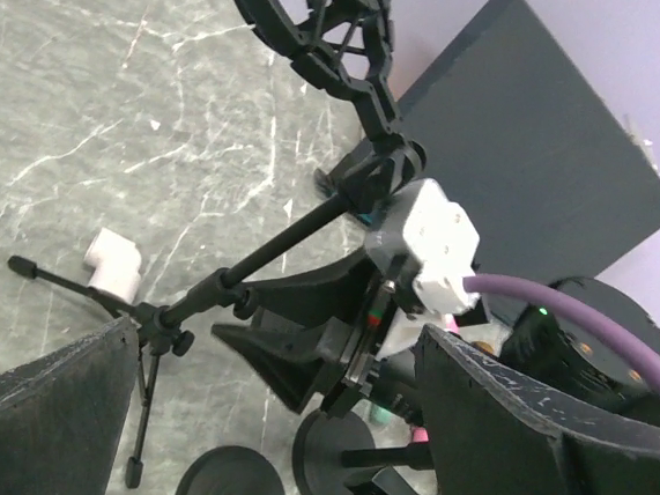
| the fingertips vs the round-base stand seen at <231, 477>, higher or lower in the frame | Higher. |
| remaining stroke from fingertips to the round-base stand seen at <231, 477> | 0.05m. |
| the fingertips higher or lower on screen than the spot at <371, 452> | Higher. |
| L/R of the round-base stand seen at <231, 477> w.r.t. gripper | Left. |
